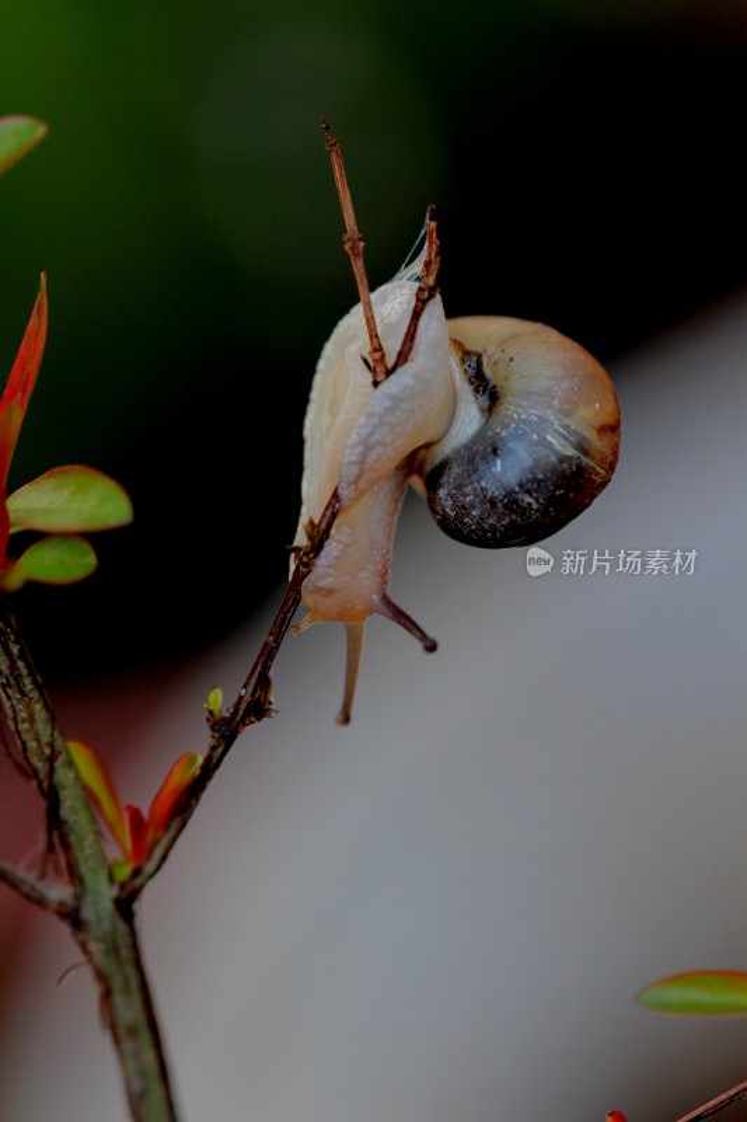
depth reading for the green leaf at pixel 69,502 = 0.10 metres
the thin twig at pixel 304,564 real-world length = 0.05 metres
